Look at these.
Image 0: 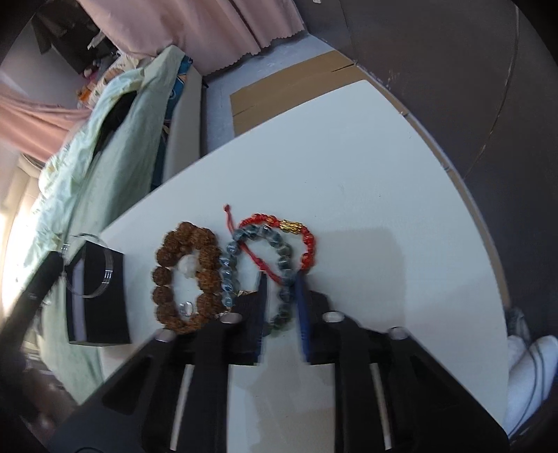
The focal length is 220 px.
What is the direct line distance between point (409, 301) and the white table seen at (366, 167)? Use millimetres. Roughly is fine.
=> 92mm
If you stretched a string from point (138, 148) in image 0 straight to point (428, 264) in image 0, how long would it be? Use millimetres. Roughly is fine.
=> 633mm
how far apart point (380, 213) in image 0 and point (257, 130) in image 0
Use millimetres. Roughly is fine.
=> 139mm
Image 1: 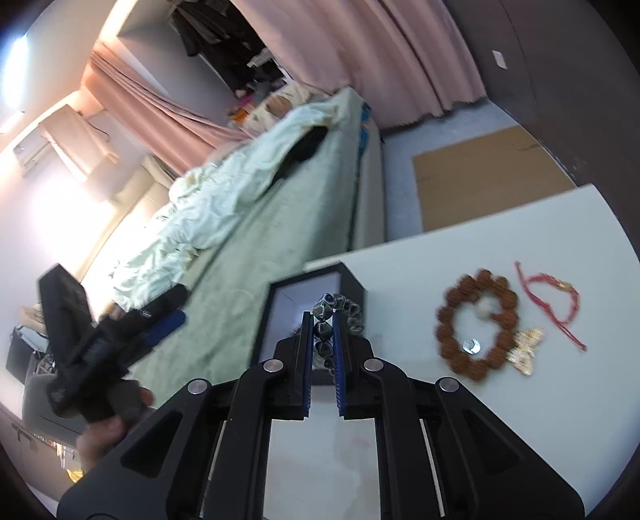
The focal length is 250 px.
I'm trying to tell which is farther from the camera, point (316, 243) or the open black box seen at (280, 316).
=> point (316, 243)
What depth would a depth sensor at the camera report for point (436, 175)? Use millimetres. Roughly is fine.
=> 1028mm
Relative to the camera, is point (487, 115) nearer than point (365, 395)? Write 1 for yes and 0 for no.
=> 0
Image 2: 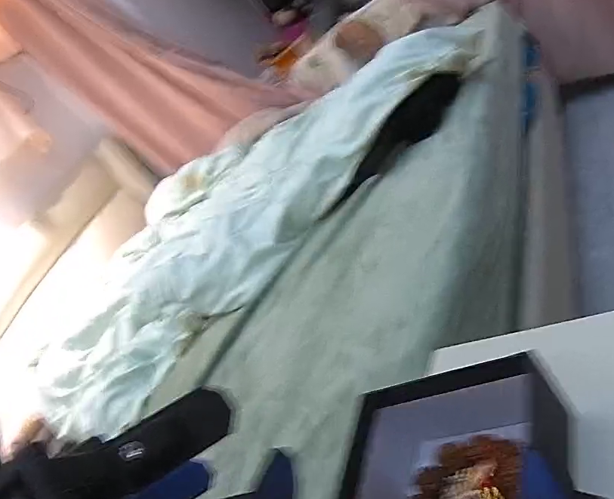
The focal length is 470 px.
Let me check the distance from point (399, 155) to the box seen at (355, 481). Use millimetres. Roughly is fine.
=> 581mm
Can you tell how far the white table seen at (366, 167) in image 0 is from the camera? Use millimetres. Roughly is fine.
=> 137mm
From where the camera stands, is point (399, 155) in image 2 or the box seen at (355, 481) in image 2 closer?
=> the box seen at (355, 481) in image 2
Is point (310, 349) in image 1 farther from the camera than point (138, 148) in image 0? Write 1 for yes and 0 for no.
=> 0
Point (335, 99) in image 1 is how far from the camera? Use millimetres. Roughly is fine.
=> 1163mm
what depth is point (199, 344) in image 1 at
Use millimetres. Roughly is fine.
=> 433mm
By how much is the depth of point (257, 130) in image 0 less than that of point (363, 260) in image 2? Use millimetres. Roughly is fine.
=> 345mm
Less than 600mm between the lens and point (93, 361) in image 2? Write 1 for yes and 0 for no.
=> 0
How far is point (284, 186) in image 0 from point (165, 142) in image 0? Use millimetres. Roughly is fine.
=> 659mm
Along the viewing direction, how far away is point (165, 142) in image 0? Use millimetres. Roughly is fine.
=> 623mm
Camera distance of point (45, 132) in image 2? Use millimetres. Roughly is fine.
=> 2233mm
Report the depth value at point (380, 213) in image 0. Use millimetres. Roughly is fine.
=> 124mm
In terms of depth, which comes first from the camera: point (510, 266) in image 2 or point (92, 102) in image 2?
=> point (510, 266) in image 2
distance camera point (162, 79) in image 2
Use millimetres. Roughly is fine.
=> 2045mm
